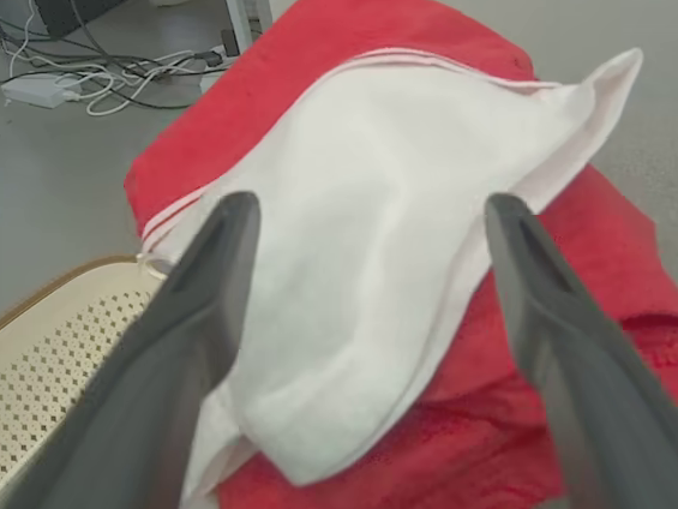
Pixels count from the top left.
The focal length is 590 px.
how far is it point [77, 288] to point [575, 406]
Report lengths in meters. Round it. Answer: 0.68
Depth reading at point [557, 323], in meters? Round it. Answer: 0.07
In terms of distance to the camera, which is greater: point [77, 288] or point [570, 370]? Answer: point [77, 288]
Distance from point [671, 138] to point [557, 323], in meters? Round it. Answer: 0.29
I want to know how far point [379, 280] is from the camera. Report lengths in meters. Round it. Answer: 0.14
Distance from camera: which is greater, point [575, 406] or point [671, 138]? Answer: point [671, 138]
Straight-line distance, point [663, 187] to point [570, 370], in meters? Round it. Answer: 0.25
Give the depth of point [663, 187] relative to the camera. Report lengths in meters. Round it. Answer: 0.27
